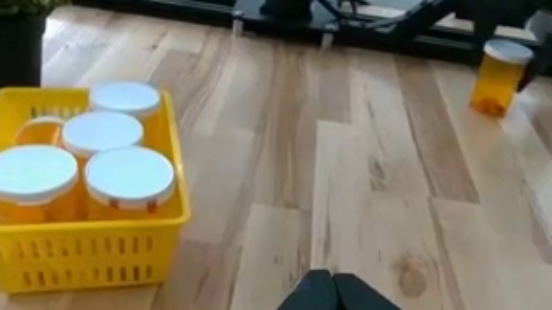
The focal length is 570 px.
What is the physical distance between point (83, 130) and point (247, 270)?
0.416 feet

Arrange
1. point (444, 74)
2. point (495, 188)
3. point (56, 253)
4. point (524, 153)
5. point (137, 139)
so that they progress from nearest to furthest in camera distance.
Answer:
point (56, 253) < point (137, 139) < point (495, 188) < point (524, 153) < point (444, 74)

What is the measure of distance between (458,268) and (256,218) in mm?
139

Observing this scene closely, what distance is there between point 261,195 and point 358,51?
1.092 ft

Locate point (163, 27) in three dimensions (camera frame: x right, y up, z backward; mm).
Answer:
(-131, 148, -680)

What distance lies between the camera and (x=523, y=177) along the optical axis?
48.2cm

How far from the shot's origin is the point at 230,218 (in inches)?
15.26

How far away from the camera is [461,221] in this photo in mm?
415

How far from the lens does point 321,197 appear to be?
1.383ft

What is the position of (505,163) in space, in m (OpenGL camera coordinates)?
(0.203, -0.008, -0.500)

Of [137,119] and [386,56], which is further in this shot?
[386,56]

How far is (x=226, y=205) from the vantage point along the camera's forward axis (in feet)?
1.309

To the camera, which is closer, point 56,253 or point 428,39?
point 56,253

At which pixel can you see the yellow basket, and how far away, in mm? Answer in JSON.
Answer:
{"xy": [72, 253], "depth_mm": 289}

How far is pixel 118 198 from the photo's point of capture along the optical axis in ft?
0.923

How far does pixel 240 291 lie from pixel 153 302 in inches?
1.99

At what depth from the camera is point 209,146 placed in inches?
18.29

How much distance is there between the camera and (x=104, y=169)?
0.298 metres
